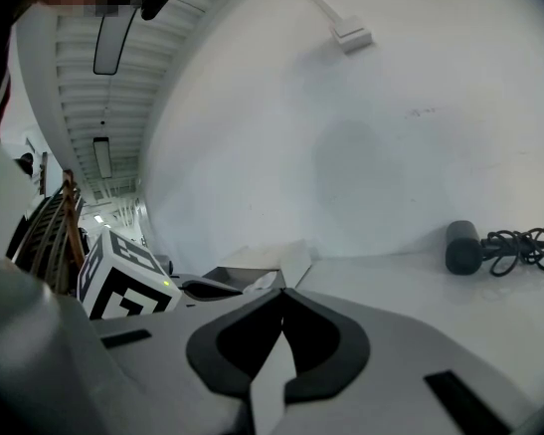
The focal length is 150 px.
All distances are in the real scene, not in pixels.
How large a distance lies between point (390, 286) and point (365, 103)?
0.41 m

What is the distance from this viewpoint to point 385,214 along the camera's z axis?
30.6cm

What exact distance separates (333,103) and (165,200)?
152.1 cm

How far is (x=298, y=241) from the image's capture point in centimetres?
47.1

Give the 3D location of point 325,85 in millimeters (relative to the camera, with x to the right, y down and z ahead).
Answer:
(139, -353, 304)

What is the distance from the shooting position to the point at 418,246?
267 millimetres

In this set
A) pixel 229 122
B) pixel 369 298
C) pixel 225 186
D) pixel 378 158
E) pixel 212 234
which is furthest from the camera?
pixel 212 234

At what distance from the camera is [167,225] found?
4.561 feet

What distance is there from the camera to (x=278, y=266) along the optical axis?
0.32 meters

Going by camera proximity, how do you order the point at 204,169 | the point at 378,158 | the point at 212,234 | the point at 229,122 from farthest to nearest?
the point at 212,234
the point at 204,169
the point at 229,122
the point at 378,158

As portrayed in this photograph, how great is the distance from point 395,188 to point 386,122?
6.08 inches

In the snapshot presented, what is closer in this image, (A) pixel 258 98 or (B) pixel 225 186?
(A) pixel 258 98

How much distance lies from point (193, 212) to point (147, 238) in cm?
246.0

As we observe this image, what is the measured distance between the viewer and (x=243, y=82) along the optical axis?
0.46m

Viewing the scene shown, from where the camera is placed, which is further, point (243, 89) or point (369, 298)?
point (243, 89)

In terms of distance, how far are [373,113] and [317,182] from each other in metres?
0.23

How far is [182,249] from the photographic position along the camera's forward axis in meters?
1.24

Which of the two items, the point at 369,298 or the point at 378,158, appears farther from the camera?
the point at 378,158

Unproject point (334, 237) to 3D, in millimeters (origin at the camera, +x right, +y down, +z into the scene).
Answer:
(177, 57, 403)

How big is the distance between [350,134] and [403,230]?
266 mm

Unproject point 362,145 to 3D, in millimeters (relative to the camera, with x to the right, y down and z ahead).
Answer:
(215, -171, 301)

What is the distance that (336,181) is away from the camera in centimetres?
36.3

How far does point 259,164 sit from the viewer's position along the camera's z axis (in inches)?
19.86
